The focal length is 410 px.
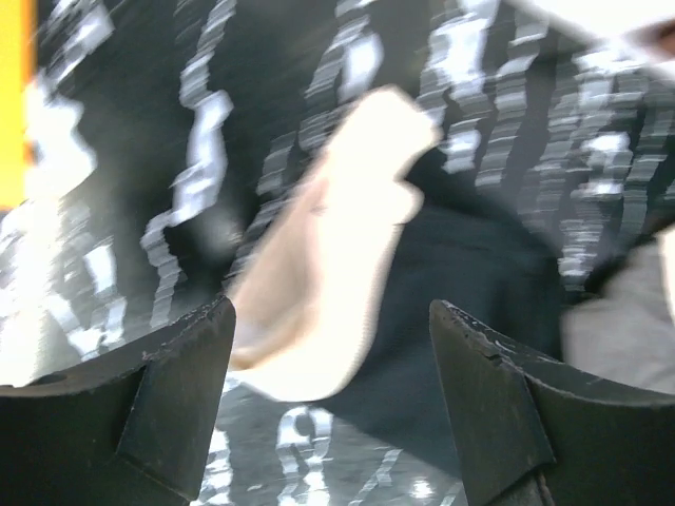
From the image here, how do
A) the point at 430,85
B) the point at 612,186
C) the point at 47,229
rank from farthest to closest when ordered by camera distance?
the point at 612,186
the point at 430,85
the point at 47,229

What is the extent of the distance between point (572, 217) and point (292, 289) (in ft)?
0.641

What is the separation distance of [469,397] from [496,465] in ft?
0.065

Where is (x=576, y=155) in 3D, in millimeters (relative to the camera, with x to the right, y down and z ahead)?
(149, -64, 256)

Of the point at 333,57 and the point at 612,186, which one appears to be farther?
the point at 612,186

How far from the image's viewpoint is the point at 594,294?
0.944ft

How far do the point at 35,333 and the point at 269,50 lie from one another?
14.8 cm

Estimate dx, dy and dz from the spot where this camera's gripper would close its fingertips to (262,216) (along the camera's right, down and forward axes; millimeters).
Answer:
(-33, -37, 36)

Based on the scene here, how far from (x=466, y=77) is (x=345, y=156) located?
0.084 meters

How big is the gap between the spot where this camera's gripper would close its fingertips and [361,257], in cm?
4.5

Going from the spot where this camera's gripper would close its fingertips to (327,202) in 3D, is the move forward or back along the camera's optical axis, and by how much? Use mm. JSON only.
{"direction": "forward", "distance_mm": 32}

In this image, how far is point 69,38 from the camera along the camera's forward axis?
14.5cm

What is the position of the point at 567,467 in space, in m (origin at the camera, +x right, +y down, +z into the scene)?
(0.037, 0.034, 0.065)

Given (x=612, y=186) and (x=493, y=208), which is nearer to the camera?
(x=493, y=208)

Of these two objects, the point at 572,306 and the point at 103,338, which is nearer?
the point at 103,338

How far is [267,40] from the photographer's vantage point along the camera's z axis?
171mm

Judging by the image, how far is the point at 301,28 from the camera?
0.176m

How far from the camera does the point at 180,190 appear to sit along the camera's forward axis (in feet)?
0.557

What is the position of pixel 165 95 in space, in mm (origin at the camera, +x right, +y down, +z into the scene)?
(-68, -64, 160)

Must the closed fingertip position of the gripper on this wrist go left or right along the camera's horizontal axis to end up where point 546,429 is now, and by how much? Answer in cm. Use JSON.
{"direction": "right", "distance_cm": 3.8}

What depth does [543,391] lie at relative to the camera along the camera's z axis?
7.3 centimetres

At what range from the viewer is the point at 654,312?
0.313 meters

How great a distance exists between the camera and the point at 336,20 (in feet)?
0.594

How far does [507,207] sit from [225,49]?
0.570 ft

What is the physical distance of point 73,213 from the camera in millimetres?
156

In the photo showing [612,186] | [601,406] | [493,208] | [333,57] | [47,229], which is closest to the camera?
[601,406]

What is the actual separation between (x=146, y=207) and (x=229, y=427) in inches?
4.41
